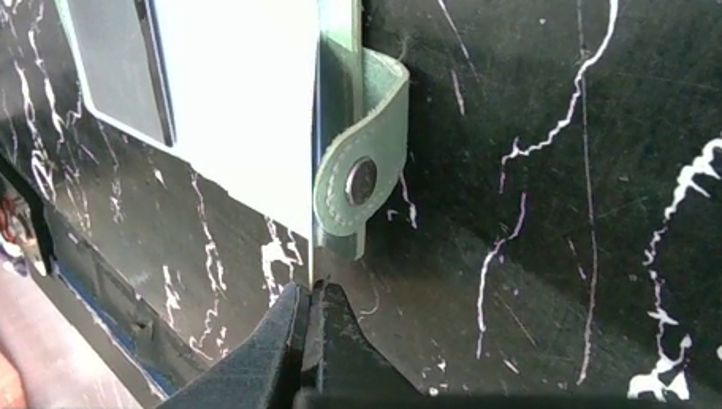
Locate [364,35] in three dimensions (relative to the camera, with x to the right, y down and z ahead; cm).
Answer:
(0.1, -4.0, 16.5)

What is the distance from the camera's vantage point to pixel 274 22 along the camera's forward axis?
17.0 centimetres

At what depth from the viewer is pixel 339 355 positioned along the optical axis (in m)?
0.096

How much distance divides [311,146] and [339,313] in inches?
2.26

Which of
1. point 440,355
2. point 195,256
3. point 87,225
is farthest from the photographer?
point 87,225

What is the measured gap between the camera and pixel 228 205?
24.8cm

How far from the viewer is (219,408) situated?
3.08 inches

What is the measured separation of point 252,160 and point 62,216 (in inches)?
10.12

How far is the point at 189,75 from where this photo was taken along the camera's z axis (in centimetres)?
20.9

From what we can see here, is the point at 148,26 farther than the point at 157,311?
No

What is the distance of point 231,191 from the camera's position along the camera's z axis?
8.86 inches

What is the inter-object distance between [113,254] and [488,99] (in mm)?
275

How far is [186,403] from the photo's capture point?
0.082 meters

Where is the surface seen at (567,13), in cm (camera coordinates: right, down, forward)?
(3.7, -3.5, 12.6)

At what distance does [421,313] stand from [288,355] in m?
0.099

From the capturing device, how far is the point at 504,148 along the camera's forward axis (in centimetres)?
14.8

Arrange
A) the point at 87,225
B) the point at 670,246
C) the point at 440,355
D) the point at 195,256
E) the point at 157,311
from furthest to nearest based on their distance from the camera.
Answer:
the point at 87,225 > the point at 157,311 > the point at 195,256 > the point at 440,355 > the point at 670,246

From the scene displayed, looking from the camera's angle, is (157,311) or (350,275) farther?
(157,311)

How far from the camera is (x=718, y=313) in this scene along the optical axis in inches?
5.04

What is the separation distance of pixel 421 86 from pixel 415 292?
0.061 meters

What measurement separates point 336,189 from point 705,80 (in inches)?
2.61

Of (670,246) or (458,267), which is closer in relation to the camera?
(670,246)

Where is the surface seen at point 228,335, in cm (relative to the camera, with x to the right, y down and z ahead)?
(-5.7, 5.7, 29.5)
